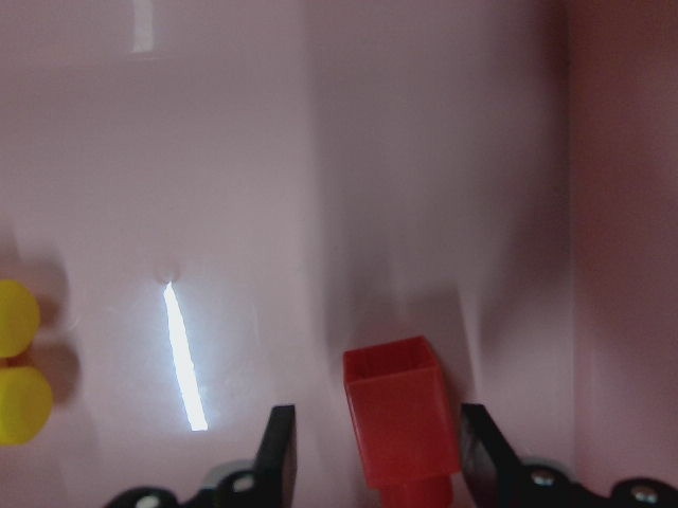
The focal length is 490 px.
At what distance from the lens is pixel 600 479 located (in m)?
0.175

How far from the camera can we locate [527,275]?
0.608ft

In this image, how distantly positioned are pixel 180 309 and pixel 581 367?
0.154 meters

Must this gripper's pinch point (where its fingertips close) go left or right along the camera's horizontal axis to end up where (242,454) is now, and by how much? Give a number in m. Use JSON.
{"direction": "left", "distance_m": 0.052}

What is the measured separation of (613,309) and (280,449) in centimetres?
11.5

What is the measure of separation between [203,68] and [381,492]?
0.556 feet

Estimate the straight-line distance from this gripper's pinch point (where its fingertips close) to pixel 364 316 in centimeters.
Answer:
4.5

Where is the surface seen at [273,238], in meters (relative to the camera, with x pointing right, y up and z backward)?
(-0.027, 0.005, -0.185)

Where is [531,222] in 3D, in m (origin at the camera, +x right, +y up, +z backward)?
(0.069, 0.010, -0.183)

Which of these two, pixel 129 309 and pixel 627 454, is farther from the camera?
pixel 129 309

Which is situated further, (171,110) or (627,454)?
(171,110)

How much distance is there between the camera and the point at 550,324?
18.7 cm

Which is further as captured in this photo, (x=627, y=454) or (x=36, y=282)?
(x=36, y=282)

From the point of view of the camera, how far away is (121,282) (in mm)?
187

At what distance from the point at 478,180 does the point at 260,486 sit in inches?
5.00

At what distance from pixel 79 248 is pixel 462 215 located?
0.145m

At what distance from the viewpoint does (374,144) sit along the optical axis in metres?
0.181

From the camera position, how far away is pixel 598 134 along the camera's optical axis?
0.539ft

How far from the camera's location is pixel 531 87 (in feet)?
0.583

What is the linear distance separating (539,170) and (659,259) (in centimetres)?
5.6

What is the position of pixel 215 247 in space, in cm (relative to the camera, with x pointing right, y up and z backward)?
(-4.9, 0.1, -18.5)

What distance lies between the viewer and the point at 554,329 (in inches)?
7.37

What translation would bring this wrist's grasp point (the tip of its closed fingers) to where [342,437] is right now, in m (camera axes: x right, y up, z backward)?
(-0.012, -0.014, -0.035)

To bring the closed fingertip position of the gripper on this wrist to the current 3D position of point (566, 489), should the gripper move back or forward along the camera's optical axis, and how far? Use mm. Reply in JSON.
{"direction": "back", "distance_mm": 54}

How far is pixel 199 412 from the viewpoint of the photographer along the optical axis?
19.3 cm
